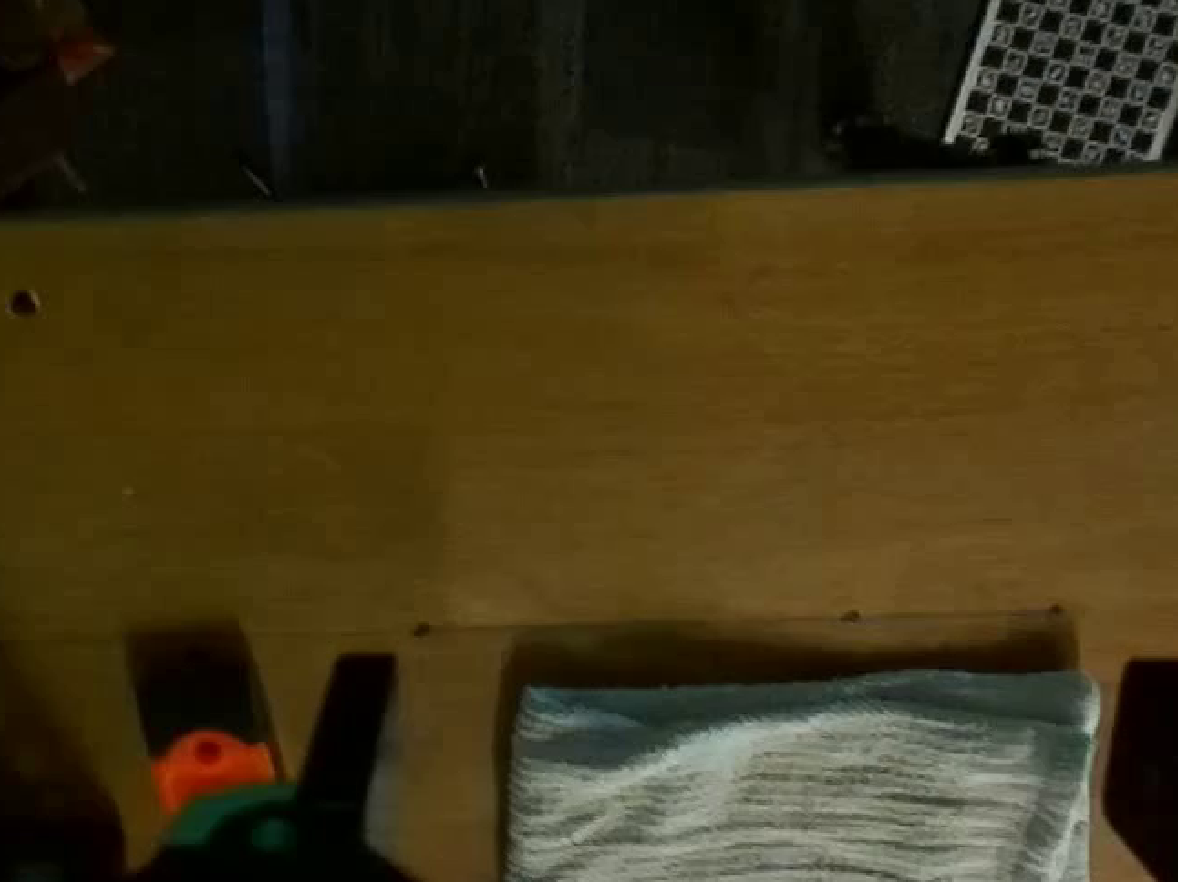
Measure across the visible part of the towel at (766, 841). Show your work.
Actual span ≈ 19.7 cm
Endpoints: (506, 854), (1087, 827)
Apparent span = √((1087 − 506)² + (854 − 827)²) = 582 px
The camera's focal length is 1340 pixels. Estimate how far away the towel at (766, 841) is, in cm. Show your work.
Depth = focal length × actual span / apparent span = 1340 × 19.7 / 582 = 45.4 cm
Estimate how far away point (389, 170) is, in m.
1.35
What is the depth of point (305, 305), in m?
0.41
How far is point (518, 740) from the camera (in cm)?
45.6
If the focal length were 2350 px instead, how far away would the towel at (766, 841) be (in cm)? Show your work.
Depth = focal length × actual span / apparent span = 2350 × 19.7 / 582 = 79.5 cm
